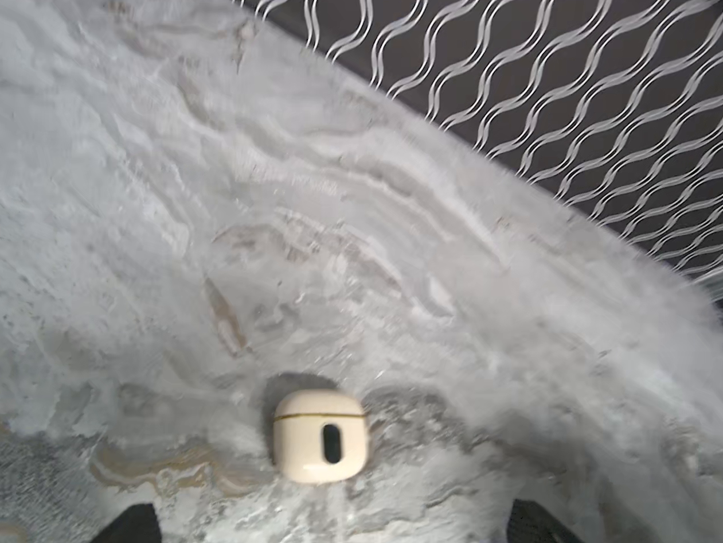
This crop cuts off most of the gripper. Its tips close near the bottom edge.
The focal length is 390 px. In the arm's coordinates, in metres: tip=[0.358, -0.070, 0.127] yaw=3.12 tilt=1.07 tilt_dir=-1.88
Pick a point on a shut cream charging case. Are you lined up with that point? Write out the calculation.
Shut cream charging case: pixel (319, 438)
Where the gripper would land if lowered straight down: (218, 540)
Offset right in the image ~ 0.040 m
Offset up in the image ~ 0.044 m
Image right, in the arm's axes = (cos(yaw), sin(yaw)) = (cos(3.12), sin(3.12)) = (-1.000, 0.022)
Image up, in the arm's axes = (-sin(yaw), cos(yaw)) = (-0.022, -1.000)
Move = offset right * image right + offset up * image up = 0.040 * (-1.000, 0.022) + 0.044 * (-0.022, -1.000) = (-0.041, -0.043) m
Goal = tip + move = (0.358, -0.070) + (-0.041, -0.043) = (0.317, -0.113) m
Distance to move = sqrt((-0.041)**2 + (-0.043)**2) = 0.059 m
Lined up (within 0.02 m)? 0.059 >= 0.02, so no
